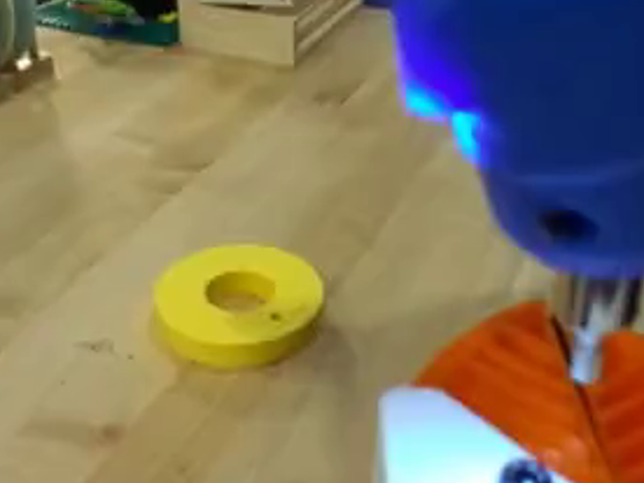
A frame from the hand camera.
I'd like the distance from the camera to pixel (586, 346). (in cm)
14.1 centimeters
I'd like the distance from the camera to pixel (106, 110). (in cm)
67.9 centimeters
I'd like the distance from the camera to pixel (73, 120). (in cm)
66.2 centimeters
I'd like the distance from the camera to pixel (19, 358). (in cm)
43.1 centimeters
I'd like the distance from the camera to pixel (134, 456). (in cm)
37.5 centimeters
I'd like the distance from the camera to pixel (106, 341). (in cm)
44.2 centimeters
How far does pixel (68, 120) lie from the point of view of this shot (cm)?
66.2 centimeters
